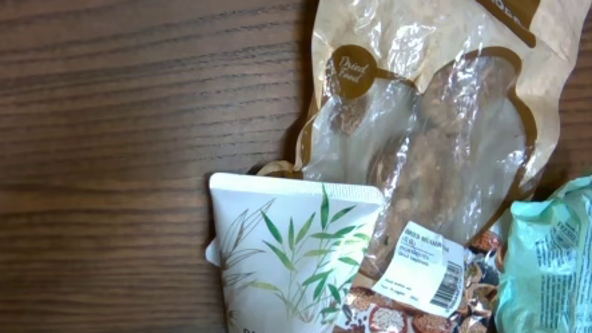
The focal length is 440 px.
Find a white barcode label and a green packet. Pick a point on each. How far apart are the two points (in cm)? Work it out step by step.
White barcode label: pixel (420, 282), depth ≈ 21.8 cm
Green packet: pixel (551, 312), depth ≈ 24.0 cm
Difference in the image plane ≈ 8.3 cm
Depth difference = 24.0 - 21.8 = 2.2 cm
Straight-line distance = √(difference in the image plane² + depth difference²) = √(8.3² + 2.2²) = 8.6 cm
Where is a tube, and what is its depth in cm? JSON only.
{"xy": [296, 225], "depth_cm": 20.0}
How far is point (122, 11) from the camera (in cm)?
19.3
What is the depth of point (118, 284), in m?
0.21
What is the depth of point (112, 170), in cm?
20.4
